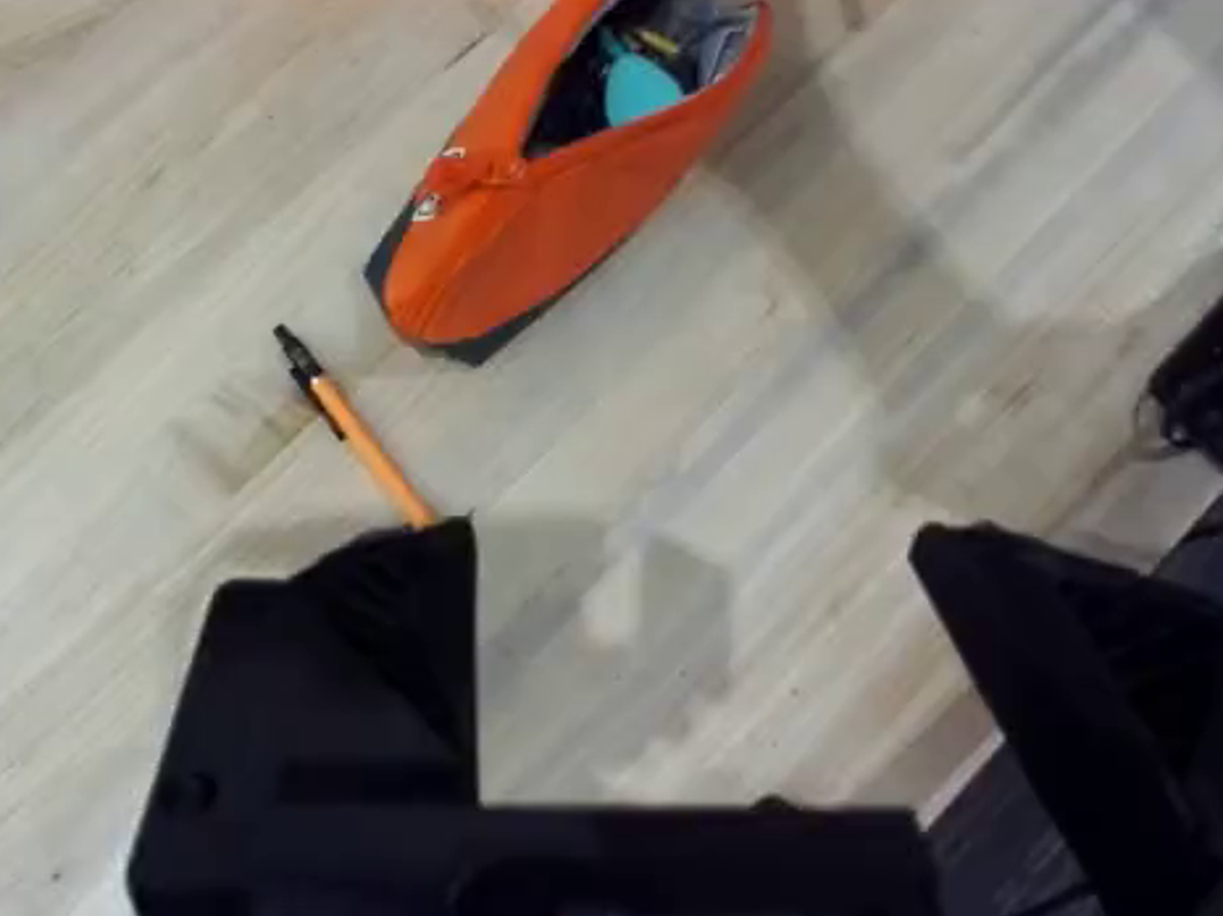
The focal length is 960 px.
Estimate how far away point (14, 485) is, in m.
0.459
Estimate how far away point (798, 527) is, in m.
0.489
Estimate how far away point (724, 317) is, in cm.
49.9
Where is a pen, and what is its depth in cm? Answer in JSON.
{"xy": [309, 372], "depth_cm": 46.9}
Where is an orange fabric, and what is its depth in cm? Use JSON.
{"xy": [535, 214], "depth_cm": 41.4}
